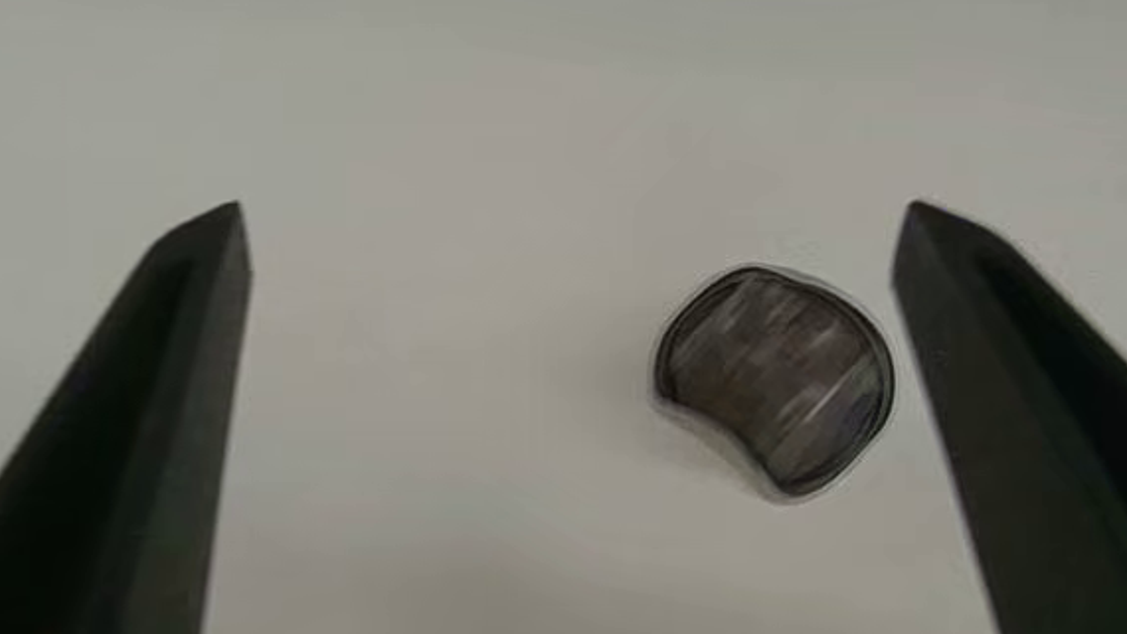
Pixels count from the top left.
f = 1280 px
the coffee capsule grasp width (millimetres): 32
the coffee capsule distance from lens (millimetres): 176
